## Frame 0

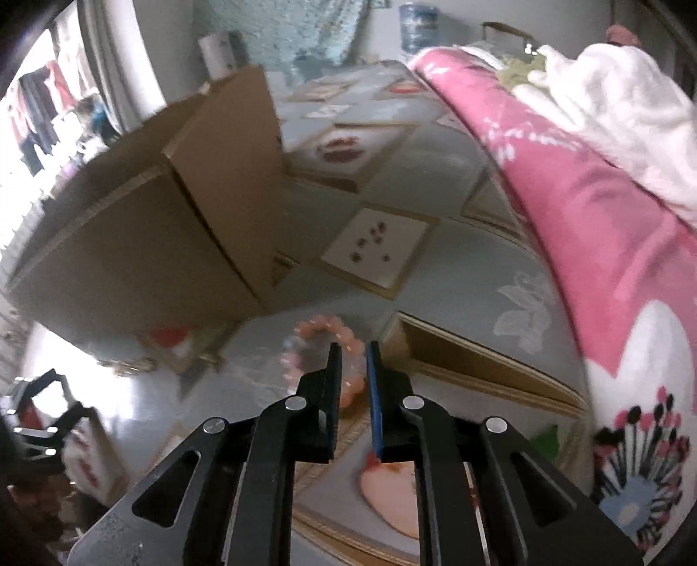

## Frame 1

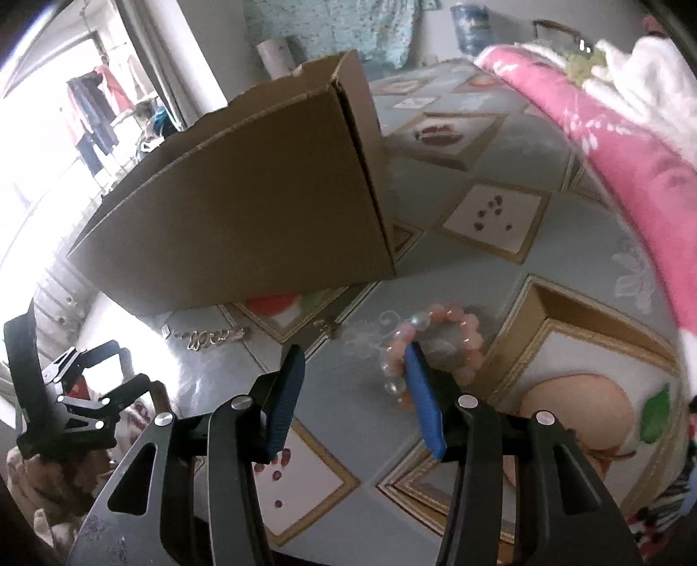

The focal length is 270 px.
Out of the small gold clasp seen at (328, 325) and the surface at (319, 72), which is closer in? The small gold clasp seen at (328, 325).
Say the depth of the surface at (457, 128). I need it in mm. 250 mm.
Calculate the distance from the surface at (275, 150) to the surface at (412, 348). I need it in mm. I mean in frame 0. 223 mm.
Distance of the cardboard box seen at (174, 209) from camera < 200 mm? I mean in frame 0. Yes.
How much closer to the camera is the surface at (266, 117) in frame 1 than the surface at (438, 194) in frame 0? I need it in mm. 112 mm.
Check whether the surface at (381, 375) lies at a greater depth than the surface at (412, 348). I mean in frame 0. No.
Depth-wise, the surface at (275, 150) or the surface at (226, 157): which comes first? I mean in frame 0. The surface at (226, 157).
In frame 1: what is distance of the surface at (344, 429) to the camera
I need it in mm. 119 mm.
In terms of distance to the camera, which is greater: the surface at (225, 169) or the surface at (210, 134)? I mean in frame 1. The surface at (210, 134).
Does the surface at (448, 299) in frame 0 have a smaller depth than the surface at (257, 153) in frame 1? No.
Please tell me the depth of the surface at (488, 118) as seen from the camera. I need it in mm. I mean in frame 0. 260 mm.
